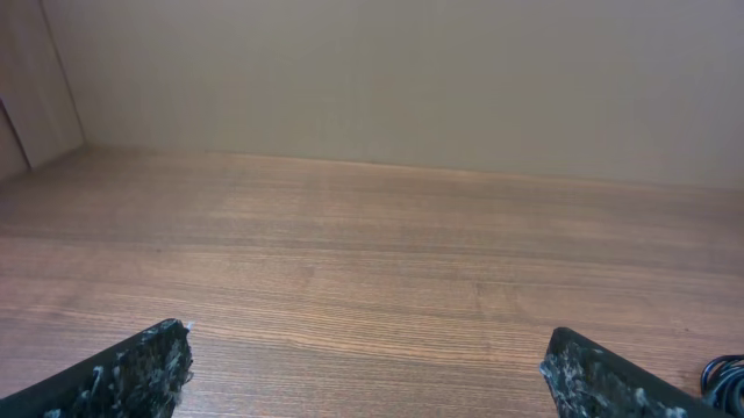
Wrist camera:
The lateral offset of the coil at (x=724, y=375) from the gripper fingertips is 0.260 m to the right.
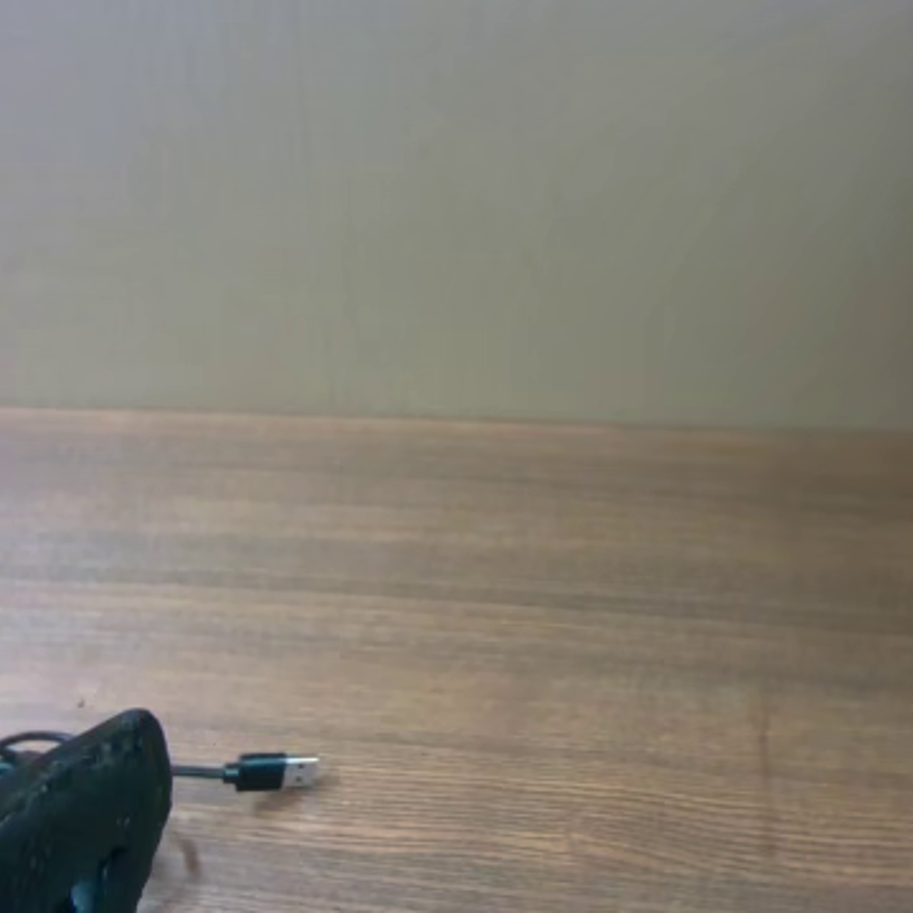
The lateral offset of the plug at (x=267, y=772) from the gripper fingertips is 0.120 m to the left.
